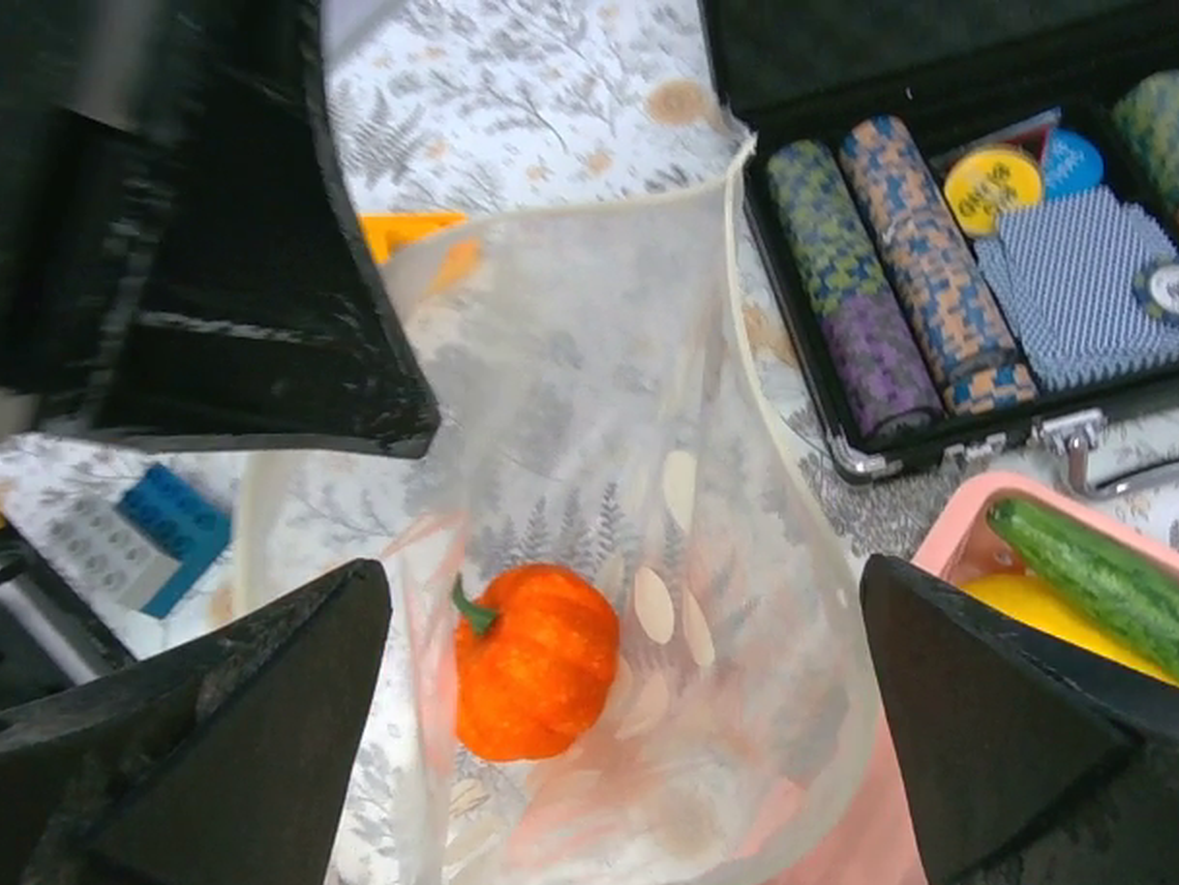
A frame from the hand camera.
Q1. is the pumpkin thinner than 40 millimetres across
A1. No

Q2. depth from camera for the long green pod
A2. 292 millimetres

Q3. Which object, the pumpkin or the zip-top bag, has more distance to the camera?
A3. The zip-top bag

